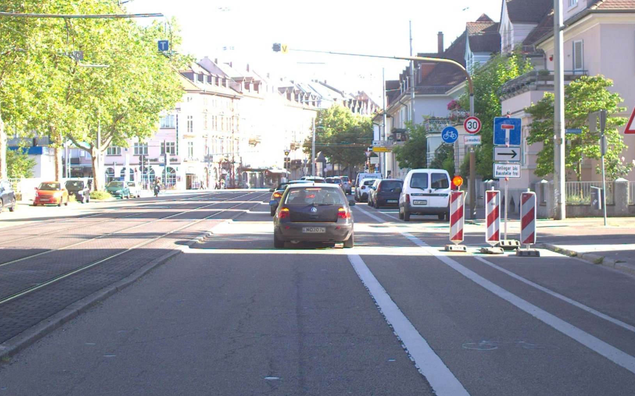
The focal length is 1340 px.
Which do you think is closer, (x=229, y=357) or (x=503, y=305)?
(x=229, y=357)

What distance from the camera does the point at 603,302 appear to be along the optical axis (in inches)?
667

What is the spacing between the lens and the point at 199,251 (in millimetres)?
27025

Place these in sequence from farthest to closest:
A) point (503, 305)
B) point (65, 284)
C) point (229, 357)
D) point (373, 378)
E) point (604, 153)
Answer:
point (604, 153) → point (65, 284) → point (503, 305) → point (229, 357) → point (373, 378)

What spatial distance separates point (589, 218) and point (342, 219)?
1758 centimetres

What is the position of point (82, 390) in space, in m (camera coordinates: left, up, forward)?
(1.67, -1.36, 9.50)

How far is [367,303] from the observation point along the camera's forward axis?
16343mm

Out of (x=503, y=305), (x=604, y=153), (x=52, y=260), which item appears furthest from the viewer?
(x=604, y=153)

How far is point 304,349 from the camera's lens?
38.9 ft

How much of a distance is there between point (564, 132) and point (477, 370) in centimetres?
3549

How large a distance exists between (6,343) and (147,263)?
10519mm

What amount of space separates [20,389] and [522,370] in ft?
12.9

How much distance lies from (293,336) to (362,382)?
287cm

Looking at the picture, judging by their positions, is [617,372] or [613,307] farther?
[613,307]

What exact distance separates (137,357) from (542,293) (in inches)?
326

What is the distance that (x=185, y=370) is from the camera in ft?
34.7

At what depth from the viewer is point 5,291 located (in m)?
16.7

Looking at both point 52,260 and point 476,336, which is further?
point 52,260

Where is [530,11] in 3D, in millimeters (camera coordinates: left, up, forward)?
(-10924, 9550, 68753)

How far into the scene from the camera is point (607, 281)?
20548 mm

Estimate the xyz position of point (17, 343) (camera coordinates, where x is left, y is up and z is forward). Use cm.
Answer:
(262, -126, 1172)

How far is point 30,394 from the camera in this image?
30.8 ft

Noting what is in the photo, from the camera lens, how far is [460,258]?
25.7m
